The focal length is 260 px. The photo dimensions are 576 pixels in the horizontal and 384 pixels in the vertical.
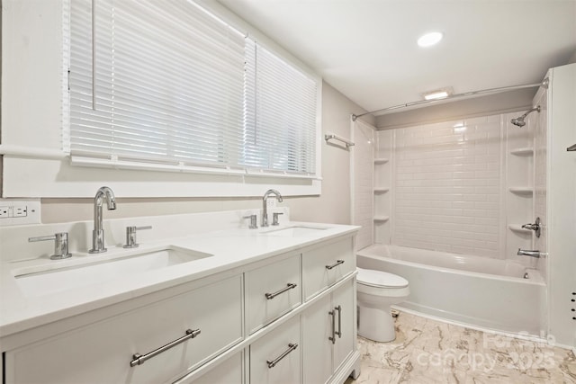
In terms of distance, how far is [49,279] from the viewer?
2.62 feet

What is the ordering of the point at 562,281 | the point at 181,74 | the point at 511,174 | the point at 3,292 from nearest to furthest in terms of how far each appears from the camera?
the point at 3,292
the point at 181,74
the point at 562,281
the point at 511,174

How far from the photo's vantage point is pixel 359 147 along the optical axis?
3197mm

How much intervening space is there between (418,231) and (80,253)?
11.5 feet

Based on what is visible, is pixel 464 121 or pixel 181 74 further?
pixel 464 121

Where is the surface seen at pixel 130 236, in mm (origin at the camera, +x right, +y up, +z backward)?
(-647, -186, -1056)

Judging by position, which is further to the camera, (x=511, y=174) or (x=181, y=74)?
(x=511, y=174)

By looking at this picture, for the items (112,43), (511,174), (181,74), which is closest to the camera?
(112,43)

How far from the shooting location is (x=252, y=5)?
153 centimetres

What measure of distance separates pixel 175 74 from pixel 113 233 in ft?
2.66

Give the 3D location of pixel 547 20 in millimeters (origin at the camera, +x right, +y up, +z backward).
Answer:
(1678, 1111, -1655)

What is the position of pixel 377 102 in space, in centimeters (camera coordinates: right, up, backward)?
(111, 110, -316)

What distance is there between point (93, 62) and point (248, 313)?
113 centimetres

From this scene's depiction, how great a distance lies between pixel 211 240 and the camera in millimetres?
1202

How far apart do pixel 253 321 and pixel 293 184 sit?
1.31m

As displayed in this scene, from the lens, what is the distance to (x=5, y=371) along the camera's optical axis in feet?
1.42

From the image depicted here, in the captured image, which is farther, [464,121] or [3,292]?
[464,121]

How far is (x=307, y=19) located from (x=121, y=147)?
1367mm

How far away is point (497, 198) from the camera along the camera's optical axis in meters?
2.90

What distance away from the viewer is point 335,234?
1.38m

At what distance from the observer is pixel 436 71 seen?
2.35 metres

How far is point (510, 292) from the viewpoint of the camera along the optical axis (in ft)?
7.10

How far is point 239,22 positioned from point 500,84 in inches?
106
